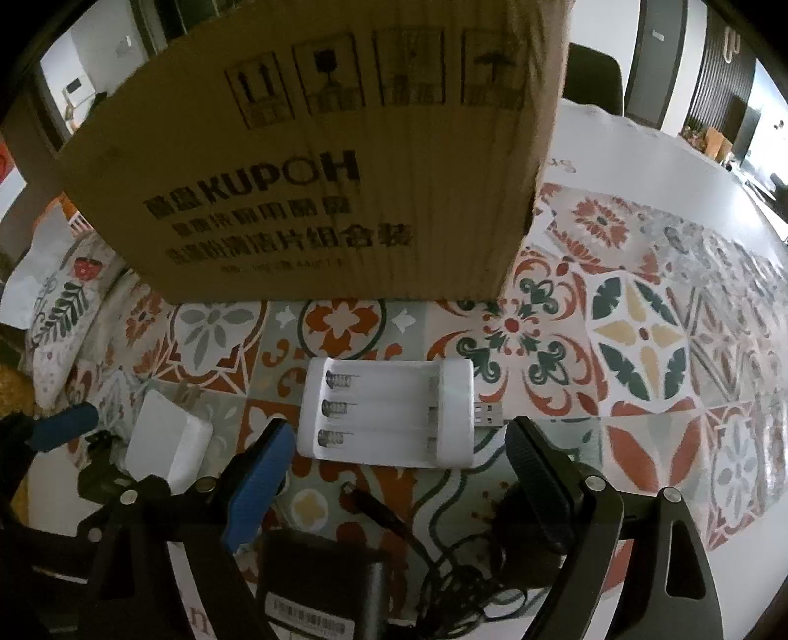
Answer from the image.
In top-left-origin pixel coordinates, is the y of the black power brick at pixel x=320, y=586 minus the y of the white battery charger positive or negative? positive
Which of the black power brick at pixel x=320, y=586 or the white battery charger leaves more empty space between itself and the top of the image? the black power brick
If the gripper always grabs whichever remaining object is closest to the camera, would it grab the black power brick at pixel x=320, y=586 later than the white battery charger? no
